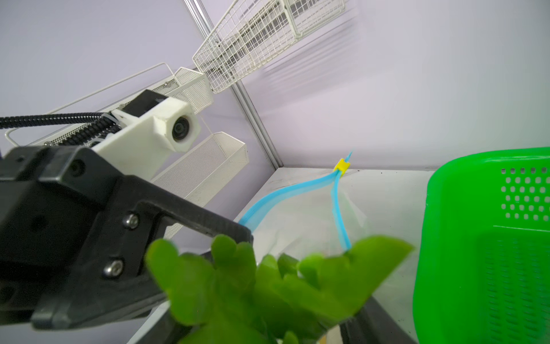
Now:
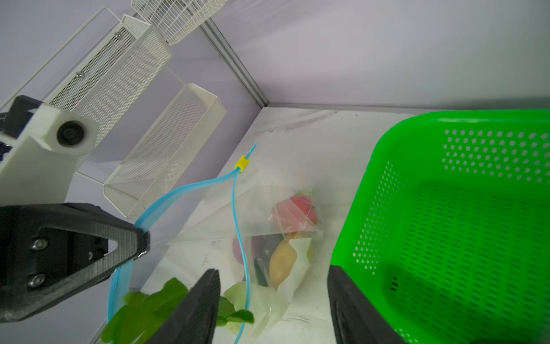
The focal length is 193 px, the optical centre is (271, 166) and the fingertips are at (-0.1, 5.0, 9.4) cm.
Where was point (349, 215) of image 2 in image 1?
[423, 253]
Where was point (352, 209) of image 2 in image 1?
[424, 247]
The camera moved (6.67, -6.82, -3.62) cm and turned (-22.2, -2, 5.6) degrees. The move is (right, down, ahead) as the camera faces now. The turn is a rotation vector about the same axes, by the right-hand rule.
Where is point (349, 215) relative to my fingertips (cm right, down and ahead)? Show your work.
Match in image 1: (423, 253)
Lens distortion: small
Corrected for the turn = (423, 253) rotated by (22.2, 2, -5.6) degrees = (426, 160)
Parallax in x = 426 − 349 = 77 px
Pixels from centre = 426 − 271 = 155 px
Depth = (focal length × move right − pixels from centre × move ahead) / parallax = (193 × 6.67 − 155 × (-3.62)) / 77 = (1287.31 − (-561.1)) / 77 = 1848.41 / 77 = 24.0 cm
Right of the camera ≈ 9.7 cm
Down from the camera ≈ 5.8 cm
Offset = (right, down, depth) − fingertips = (9.7, 5.8, 24.0) − (-0.1, 5.0, 9.4) = (9.8, 0.8, 14.6) cm
Between the fingers? no
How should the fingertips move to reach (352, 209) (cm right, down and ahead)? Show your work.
Match in image 1: (424, 247)
Lens distortion: small
Corrected for the turn = (424, 247) rotated by (22.2, 2, -5.6) degrees = (428, 154)
Parallax in x = 428 − 352 = 76 px
Pixels from centre = 428 − 271 = 157 px
Depth = (focal length × move right − pixels from centre × move ahead) / parallax = (193 × 6.67 − 157 × (-3.62)) / 76 = (1287.31 − (-568.34)) / 76 = 1855.65 / 76 = 24.4 cm
Right of the camera ≈ 10.3 cm
Down from the camera ≈ 5.1 cm
Offset = (right, down, depth) − fingertips = (10.3, 5.1, 24.4) − (-0.1, 5.0, 9.4) = (10.4, 0.1, 15.0) cm
Between the fingers? no
